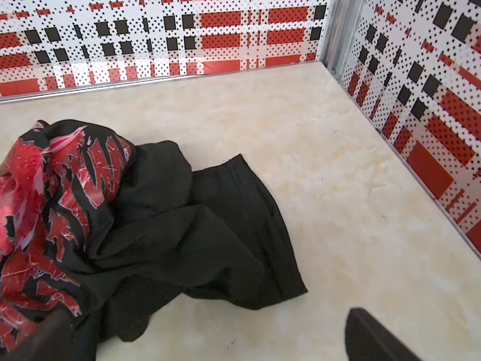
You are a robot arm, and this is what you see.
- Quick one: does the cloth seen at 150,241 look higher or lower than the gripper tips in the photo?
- Higher.
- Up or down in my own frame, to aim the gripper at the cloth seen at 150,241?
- Down.
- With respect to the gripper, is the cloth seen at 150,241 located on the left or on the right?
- Left.
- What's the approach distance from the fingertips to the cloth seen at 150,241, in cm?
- Roughly 10.9cm.
